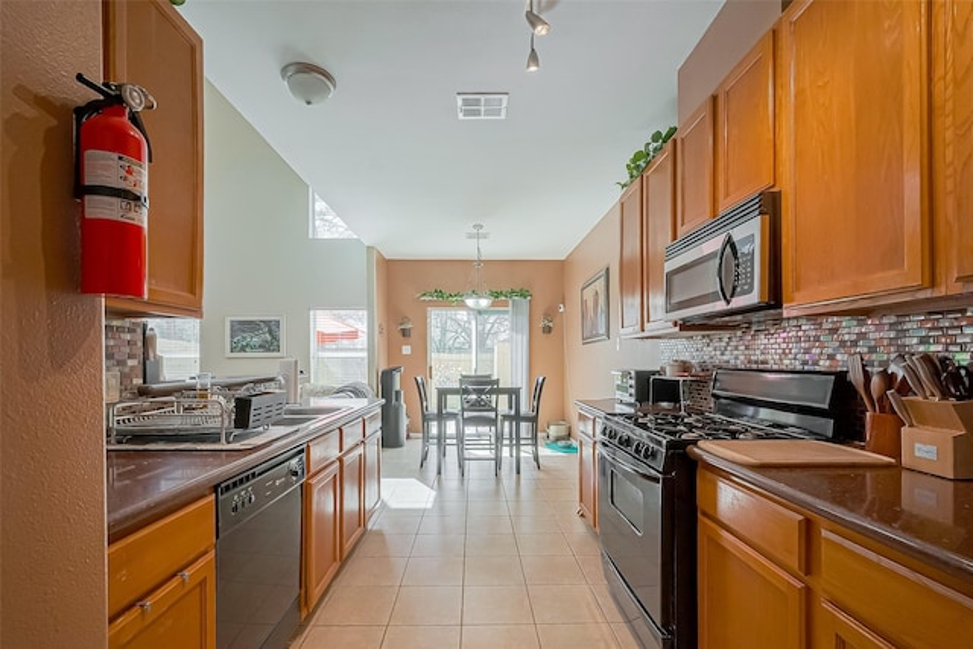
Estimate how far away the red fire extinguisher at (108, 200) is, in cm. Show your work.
Edges: (115, 82), (105, 296)
Real size ~ 33.2 cm
Size in pixels = sqrt((115 - 105)**2 + (296 - 82)**2) = 214 px
Focal length ~ 470 px
Depth = focal length * real size / size in pixels = 470 * 33.2 / 214 = 72.9 cm
